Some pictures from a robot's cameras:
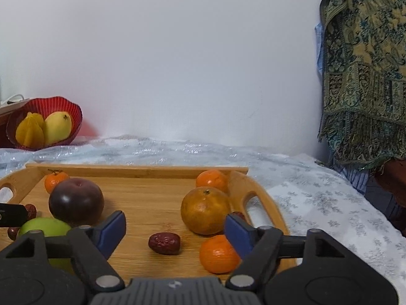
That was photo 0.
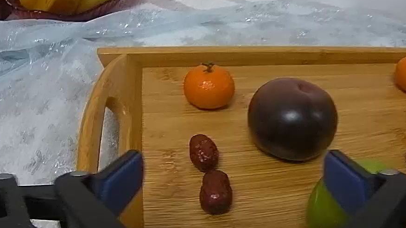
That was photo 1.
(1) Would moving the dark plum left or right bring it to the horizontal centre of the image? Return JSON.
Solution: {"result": "left"}
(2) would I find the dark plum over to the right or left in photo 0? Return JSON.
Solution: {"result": "left"}
